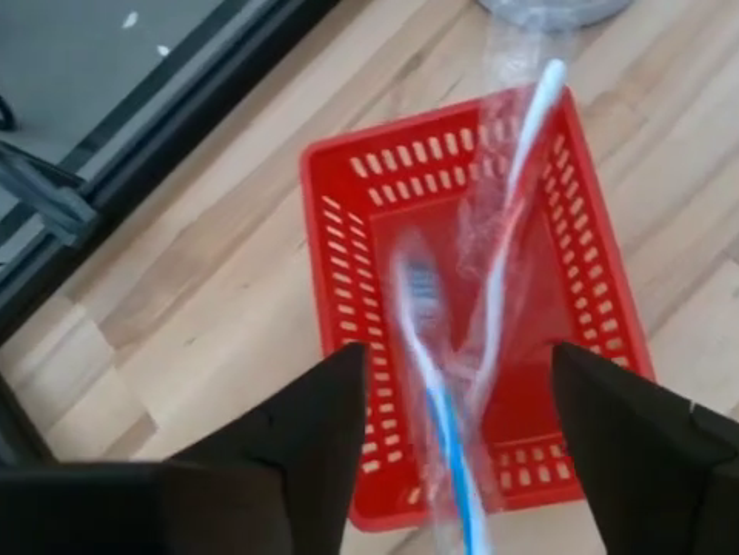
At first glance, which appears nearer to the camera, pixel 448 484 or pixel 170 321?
pixel 448 484

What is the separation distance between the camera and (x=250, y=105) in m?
0.298

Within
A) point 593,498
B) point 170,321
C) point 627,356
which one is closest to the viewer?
point 593,498

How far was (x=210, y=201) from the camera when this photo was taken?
0.956 feet

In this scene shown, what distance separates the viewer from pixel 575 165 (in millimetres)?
184

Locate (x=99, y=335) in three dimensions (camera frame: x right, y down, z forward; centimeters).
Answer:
(-15.0, 3.2, 29.2)

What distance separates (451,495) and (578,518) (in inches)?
3.08

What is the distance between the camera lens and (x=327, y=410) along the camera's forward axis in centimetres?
7.7

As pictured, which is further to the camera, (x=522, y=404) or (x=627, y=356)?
(x=522, y=404)

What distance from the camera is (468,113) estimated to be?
191 millimetres

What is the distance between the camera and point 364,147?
211 millimetres

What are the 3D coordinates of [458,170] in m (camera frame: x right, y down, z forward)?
(0.041, -0.049, 0.226)

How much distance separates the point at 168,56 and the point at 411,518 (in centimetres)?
160.6

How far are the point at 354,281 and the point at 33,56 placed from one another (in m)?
1.868

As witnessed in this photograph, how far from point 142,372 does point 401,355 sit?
146 millimetres

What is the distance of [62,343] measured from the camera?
0.974 feet

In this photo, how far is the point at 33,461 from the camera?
0.271 m

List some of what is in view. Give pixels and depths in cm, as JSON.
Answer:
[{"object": "red basket", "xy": [328, 170], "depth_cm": 21.8}, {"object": "wrapped toothbrush", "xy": [438, 386], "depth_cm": 18.3}]
